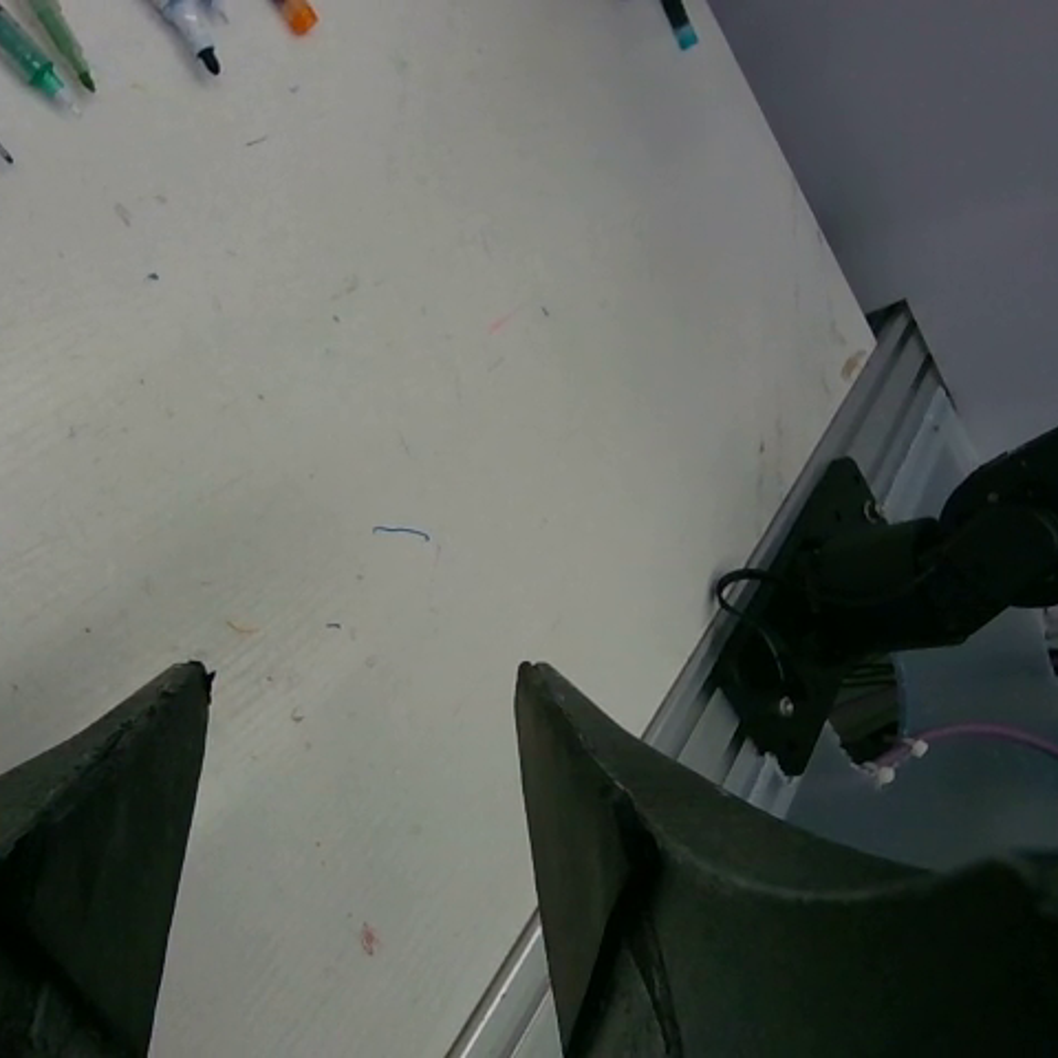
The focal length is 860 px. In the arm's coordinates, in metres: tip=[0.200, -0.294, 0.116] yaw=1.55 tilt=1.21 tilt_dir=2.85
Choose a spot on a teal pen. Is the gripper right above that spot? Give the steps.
Teal pen: at (14, 38)
Spot straight below the gripper: (153, 714)
Gap right in the picture ≈ -0.061 m
Gap up in the picture ≈ 0.183 m
Picture right, in the arm's axes = (cos(yaw), sin(yaw)) = (cos(1.55), sin(1.55)) = (0.021, 1.000)
Picture up, in the arm's axes = (-sin(yaw), cos(yaw)) = (-1.000, 0.021)
Move = gap right * picture right + gap up * picture up = -0.061 * (0.021, 1.000) + 0.183 * (-1.000, 0.021) = (-0.184, -0.057) m
New position = tip + move = (0.200, -0.294) + (-0.184, -0.057) = (0.016, -0.351) m
Length of the move = sqrt((-0.184)^2 + (-0.057)^2) = 0.193 m
Lined up (within 0.02 m)? 0.193 >= 0.02, so no
